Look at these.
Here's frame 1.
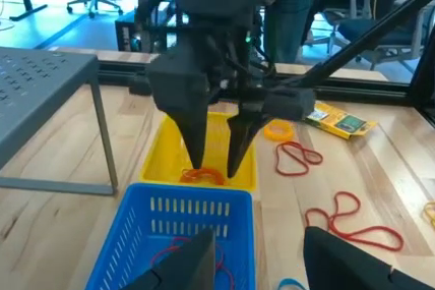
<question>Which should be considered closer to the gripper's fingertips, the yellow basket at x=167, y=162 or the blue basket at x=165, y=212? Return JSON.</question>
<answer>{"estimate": "blue basket"}</answer>
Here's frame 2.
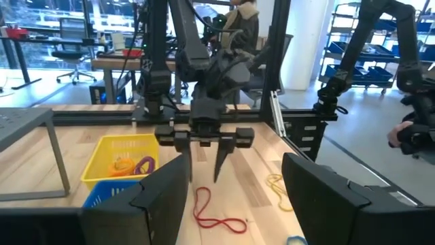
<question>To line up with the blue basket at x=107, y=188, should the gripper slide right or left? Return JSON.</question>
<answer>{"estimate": "left"}</answer>
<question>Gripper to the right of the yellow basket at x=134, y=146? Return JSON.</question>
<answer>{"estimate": true}</answer>
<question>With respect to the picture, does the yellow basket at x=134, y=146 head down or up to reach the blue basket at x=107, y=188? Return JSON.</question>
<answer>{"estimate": "down"}</answer>
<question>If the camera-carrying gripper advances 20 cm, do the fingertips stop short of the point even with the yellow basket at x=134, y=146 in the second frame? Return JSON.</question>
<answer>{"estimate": true}</answer>
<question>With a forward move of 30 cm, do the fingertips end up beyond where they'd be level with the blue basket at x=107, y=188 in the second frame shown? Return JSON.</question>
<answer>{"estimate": true}</answer>
